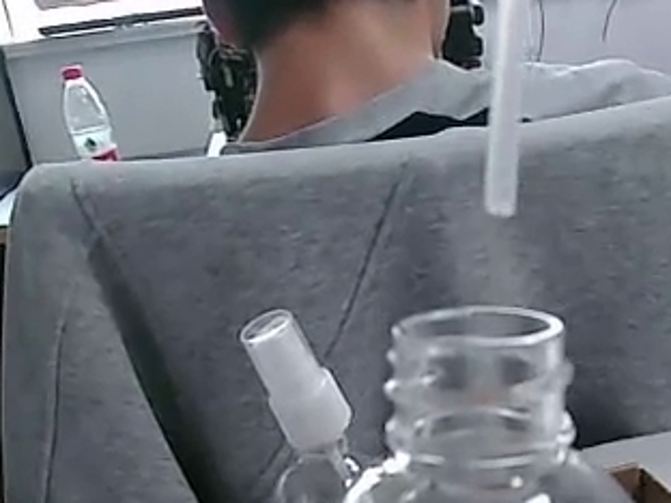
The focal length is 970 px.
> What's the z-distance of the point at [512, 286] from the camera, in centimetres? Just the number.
45.8
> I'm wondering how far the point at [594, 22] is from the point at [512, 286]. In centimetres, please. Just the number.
178.3
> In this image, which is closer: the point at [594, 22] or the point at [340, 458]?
point at [340, 458]
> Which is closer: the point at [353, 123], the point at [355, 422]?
point at [355, 422]
